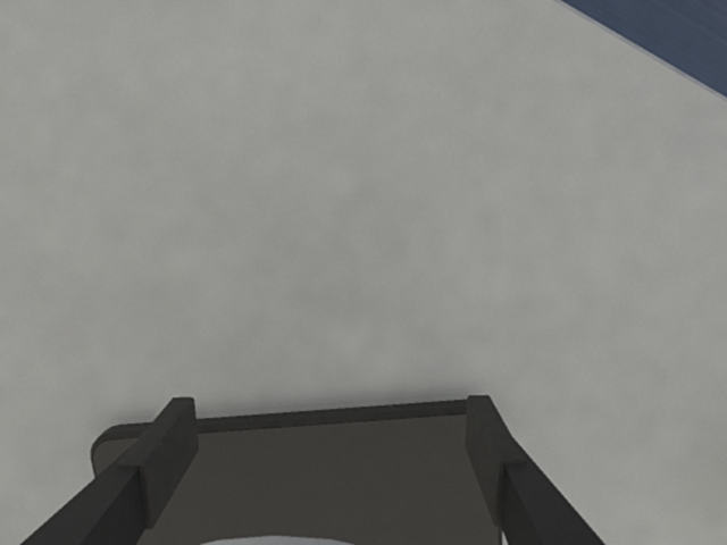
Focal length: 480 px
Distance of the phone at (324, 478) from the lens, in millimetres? 163 millimetres
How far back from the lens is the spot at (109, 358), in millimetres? 162 millimetres
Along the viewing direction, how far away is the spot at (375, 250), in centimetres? 15 centimetres
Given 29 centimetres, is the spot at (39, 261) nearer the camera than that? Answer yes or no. yes
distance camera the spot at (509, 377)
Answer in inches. 6 inches
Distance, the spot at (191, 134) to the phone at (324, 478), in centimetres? 12 centimetres
